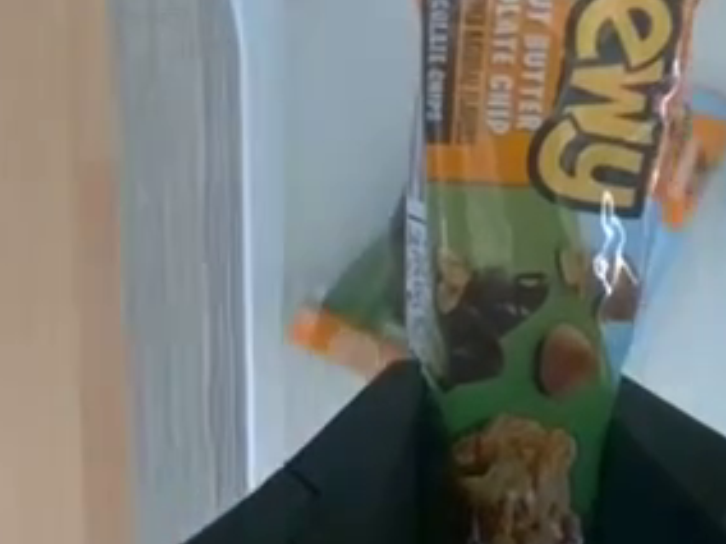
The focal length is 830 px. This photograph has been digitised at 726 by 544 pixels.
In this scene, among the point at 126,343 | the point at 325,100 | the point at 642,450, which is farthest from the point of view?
the point at 126,343

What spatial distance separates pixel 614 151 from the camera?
0.081 m

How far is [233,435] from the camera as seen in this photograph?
0.255 m

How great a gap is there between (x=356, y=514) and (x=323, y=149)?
17.0 cm

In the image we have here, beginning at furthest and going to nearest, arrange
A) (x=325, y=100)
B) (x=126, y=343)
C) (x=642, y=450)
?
(x=126, y=343)
(x=325, y=100)
(x=642, y=450)

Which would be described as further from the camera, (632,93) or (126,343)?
(126,343)

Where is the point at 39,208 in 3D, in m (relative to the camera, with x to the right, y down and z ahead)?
(-0.092, -0.018, 0.241)

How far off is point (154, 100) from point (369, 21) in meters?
0.064

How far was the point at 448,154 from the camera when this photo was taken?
3.22 inches

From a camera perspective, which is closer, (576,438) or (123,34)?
(576,438)

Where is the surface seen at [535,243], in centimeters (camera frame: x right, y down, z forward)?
(1.7, -0.3, 8.2)

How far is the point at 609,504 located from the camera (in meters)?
0.086

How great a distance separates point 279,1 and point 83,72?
0.193ft

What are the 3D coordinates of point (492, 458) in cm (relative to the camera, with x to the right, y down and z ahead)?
(1.4, 2.0, 8.6)

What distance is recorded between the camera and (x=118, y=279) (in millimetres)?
245

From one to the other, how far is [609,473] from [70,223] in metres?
0.193

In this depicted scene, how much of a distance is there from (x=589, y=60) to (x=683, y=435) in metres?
0.038

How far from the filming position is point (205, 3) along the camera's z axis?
8.95 inches

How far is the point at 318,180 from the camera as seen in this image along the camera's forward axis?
0.230 meters

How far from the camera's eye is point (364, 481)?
7.2cm

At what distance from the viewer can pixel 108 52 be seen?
0.231 metres

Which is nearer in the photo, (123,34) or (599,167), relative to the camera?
(599,167)
